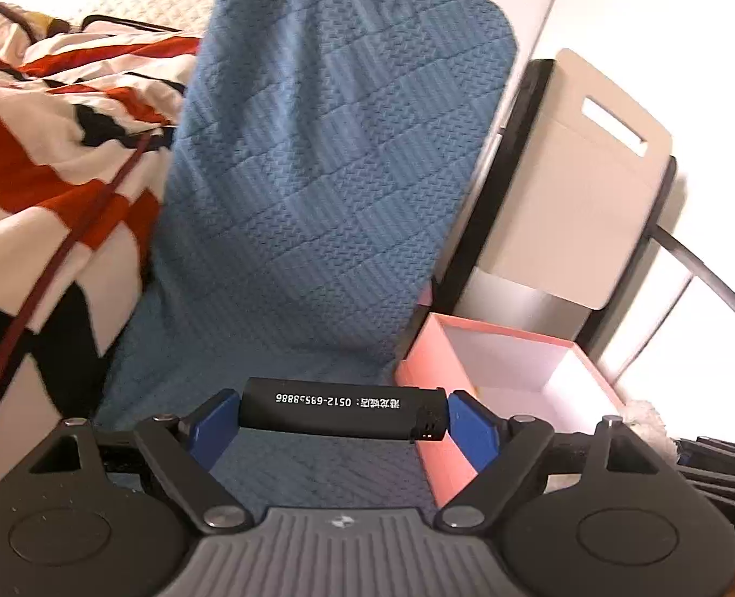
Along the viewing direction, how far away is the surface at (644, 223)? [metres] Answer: ~0.568 m
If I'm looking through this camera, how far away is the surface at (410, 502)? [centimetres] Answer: ~41.4 cm
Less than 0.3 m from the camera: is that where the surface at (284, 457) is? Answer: no
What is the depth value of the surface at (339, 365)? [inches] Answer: ~22.5 in
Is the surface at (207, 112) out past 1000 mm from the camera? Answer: no
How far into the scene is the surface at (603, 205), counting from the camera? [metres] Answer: ~0.539 m
